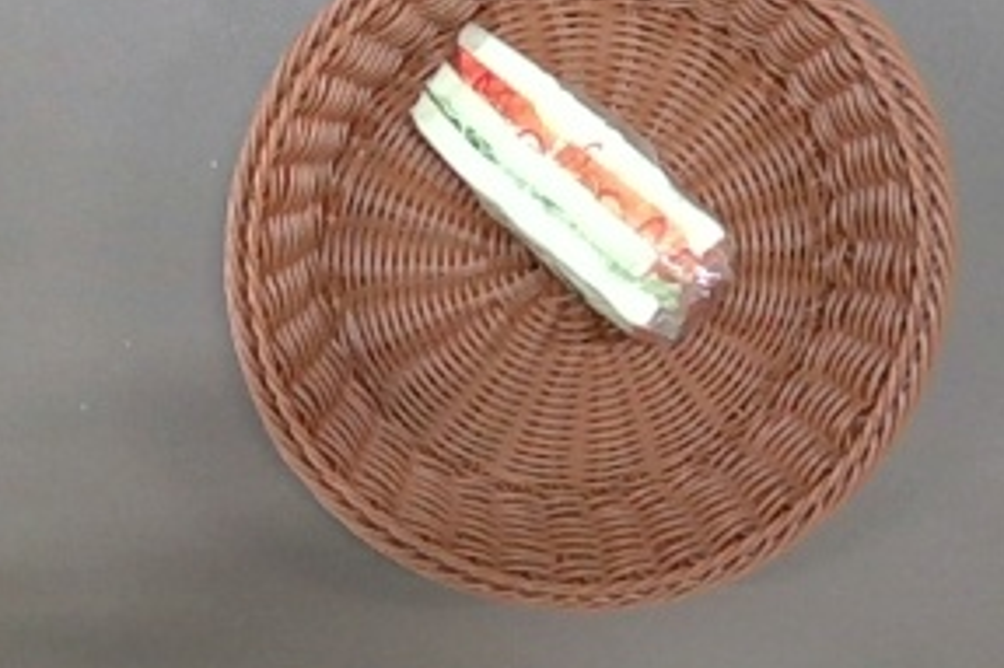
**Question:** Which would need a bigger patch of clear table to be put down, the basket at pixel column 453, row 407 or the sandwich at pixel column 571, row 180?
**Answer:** the basket

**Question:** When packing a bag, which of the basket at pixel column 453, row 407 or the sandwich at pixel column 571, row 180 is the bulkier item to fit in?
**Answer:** the basket

